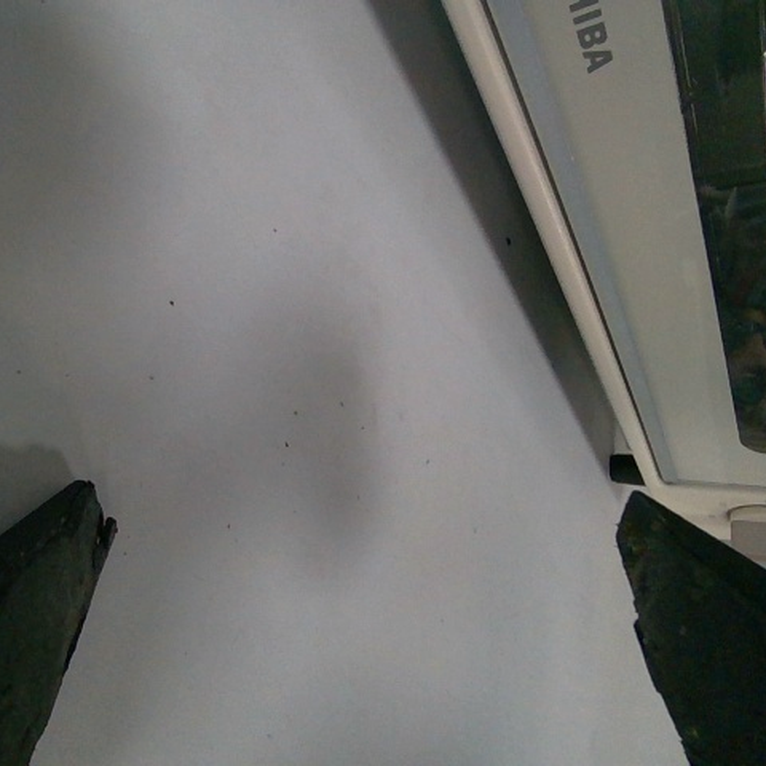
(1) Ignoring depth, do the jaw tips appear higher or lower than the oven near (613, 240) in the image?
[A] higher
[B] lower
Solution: [B]
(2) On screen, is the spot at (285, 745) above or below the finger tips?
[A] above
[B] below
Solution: [B]
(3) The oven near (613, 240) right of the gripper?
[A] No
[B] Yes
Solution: [B]
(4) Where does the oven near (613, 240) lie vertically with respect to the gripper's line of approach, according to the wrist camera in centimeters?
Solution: Up by 1.1 cm.
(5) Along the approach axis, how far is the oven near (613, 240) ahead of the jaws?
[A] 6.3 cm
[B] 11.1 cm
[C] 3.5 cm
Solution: [B]
